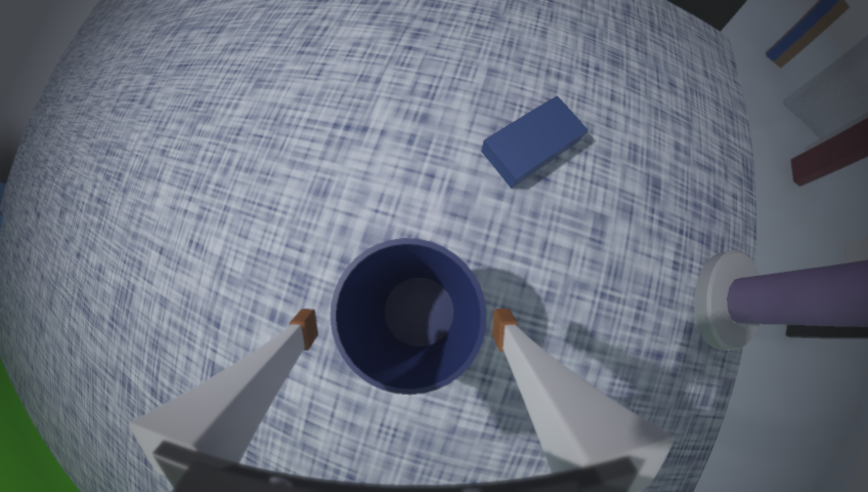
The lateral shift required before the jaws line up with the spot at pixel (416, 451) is 0.001 m right.
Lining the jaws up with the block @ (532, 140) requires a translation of 0.089 m right and 0.090 m up.
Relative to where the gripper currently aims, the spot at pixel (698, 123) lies 0.291 m right and 0.134 m up.
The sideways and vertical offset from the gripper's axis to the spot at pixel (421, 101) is 0.006 m right and 0.126 m up.
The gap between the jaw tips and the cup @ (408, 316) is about 0.090 m.
